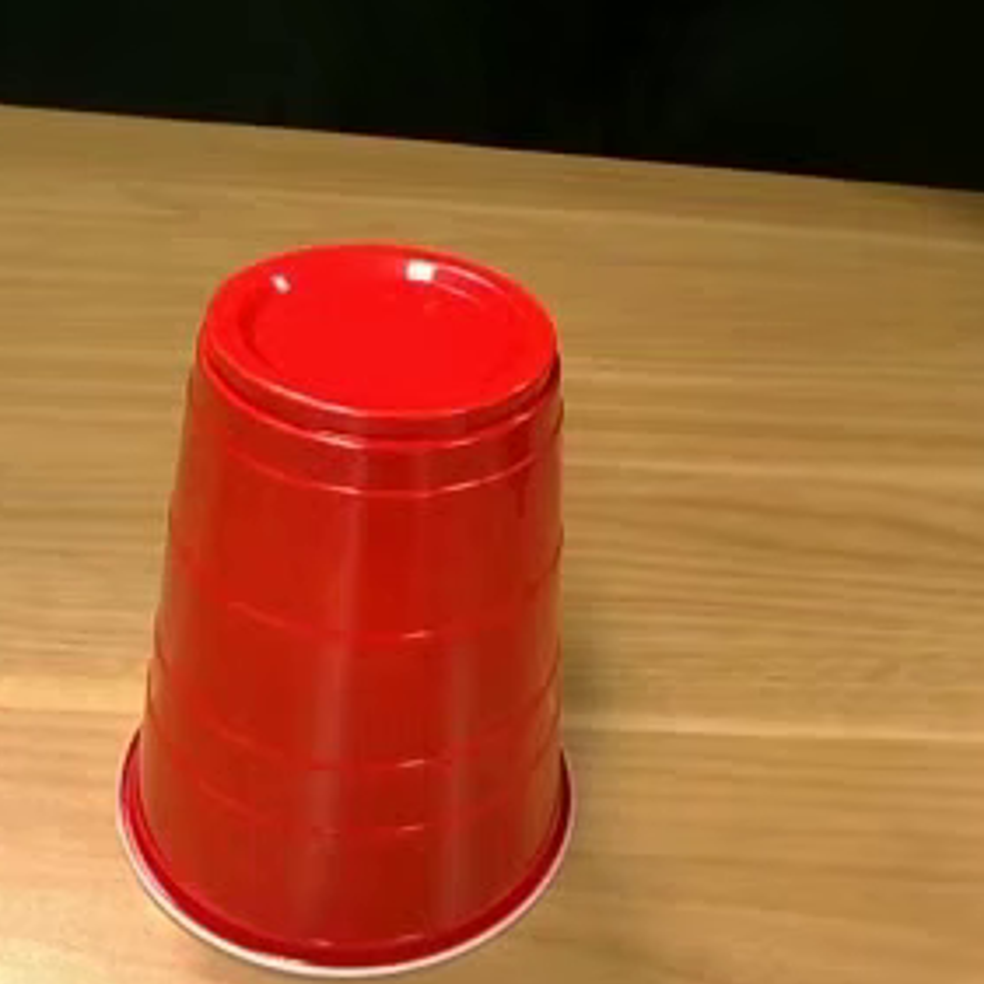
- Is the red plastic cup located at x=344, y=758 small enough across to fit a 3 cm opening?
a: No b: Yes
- a
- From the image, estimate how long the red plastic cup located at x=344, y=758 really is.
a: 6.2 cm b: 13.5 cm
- b
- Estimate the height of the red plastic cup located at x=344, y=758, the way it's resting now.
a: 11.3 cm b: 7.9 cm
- a
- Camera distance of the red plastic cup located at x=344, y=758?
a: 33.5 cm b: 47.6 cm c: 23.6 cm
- c
